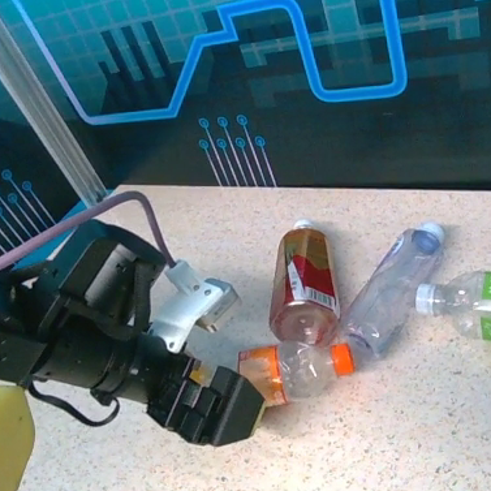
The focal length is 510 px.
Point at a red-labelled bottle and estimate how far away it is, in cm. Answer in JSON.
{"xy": [305, 300], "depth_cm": 51.6}
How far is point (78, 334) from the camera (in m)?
0.367
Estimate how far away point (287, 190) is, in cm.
82.0
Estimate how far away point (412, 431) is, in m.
0.456
